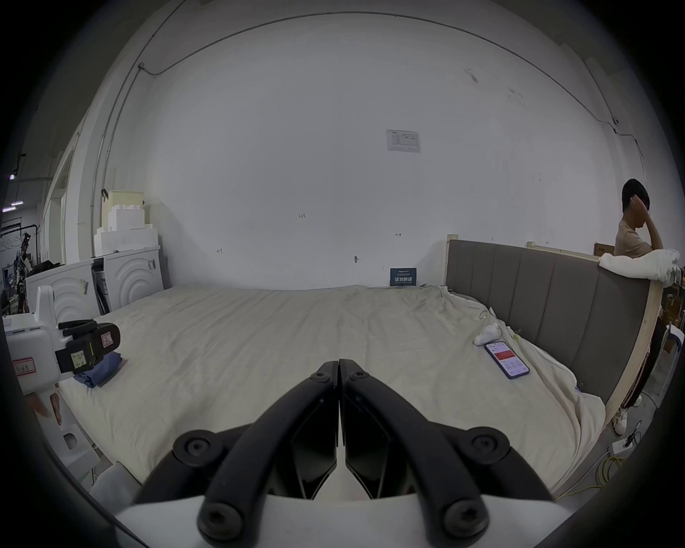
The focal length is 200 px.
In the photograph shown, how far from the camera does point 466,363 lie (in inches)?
17.72

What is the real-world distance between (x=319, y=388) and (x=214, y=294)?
4.243 ft

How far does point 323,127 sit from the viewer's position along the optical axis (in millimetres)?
1109

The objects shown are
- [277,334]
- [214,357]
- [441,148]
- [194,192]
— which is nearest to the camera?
[214,357]

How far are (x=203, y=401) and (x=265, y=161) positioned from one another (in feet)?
4.45

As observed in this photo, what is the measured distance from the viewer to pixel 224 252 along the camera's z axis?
1302mm

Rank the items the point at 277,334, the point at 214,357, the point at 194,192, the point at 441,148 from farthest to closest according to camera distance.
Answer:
the point at 194,192 > the point at 441,148 > the point at 277,334 > the point at 214,357

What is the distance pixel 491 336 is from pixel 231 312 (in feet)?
3.40

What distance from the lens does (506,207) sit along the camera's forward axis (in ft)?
3.76

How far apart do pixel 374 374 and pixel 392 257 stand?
2.994 feet

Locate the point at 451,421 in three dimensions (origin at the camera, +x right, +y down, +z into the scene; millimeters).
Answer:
(211, 285, 288)

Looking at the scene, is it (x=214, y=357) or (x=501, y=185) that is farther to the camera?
(x=501, y=185)

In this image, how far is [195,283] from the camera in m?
1.40

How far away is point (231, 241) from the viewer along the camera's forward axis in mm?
1284

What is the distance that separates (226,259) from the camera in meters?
1.31

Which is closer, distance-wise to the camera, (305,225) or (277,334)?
(277,334)

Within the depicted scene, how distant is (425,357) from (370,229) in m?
0.89

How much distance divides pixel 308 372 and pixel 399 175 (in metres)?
1.20

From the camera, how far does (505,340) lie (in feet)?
1.61

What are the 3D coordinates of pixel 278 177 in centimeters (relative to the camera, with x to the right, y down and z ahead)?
(-42.2, -63.3, 119.0)

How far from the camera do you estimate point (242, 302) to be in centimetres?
97.2

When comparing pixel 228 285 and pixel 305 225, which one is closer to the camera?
pixel 305 225

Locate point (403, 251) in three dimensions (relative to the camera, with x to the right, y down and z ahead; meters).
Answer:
(0.389, -0.148, 1.252)
